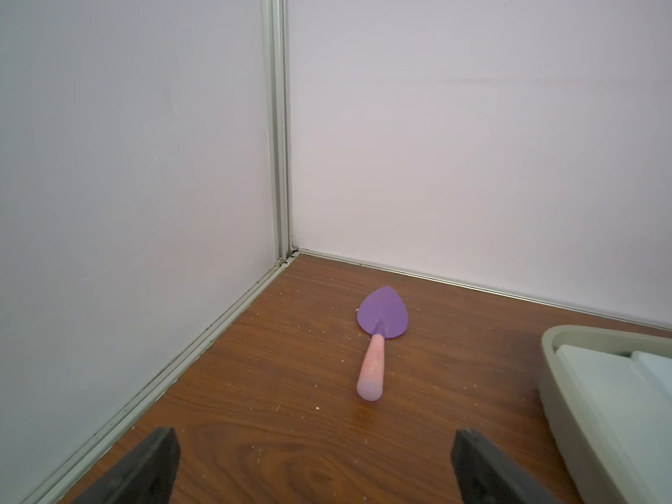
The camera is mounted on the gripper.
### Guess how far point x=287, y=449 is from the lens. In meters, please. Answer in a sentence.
The estimated depth of point x=287, y=449 from the camera is 0.25 m.

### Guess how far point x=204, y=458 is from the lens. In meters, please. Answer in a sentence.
The estimated depth of point x=204, y=458 from the camera is 0.24 m.

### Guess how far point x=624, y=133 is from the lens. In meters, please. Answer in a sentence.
The estimated depth of point x=624, y=133 from the camera is 0.42 m.

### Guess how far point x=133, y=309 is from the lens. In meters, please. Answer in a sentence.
The estimated depth of point x=133, y=309 from the camera is 0.30 m.

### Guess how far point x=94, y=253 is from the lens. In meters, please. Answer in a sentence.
The estimated depth of point x=94, y=253 from the camera is 0.26 m.

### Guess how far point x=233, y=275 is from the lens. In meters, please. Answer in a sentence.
The estimated depth of point x=233, y=275 from the camera is 0.47 m.

